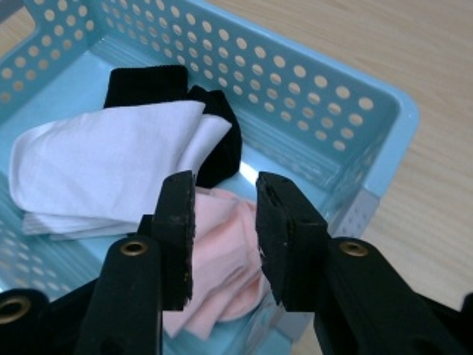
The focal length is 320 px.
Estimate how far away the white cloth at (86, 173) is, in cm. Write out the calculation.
True size ≈ 14.6 cm
Edge pixels: (9, 181), (203, 162)
Apparent size = sqrt((203 - 9)^2 + (181 - 162)^2) = 195 px
Distance from the camera = focal length * true size / apparent size = 320 * 14.6 / 195 = 24.0 cm
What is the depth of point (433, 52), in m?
0.289
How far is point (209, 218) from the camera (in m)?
0.210
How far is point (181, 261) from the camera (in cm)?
7.7
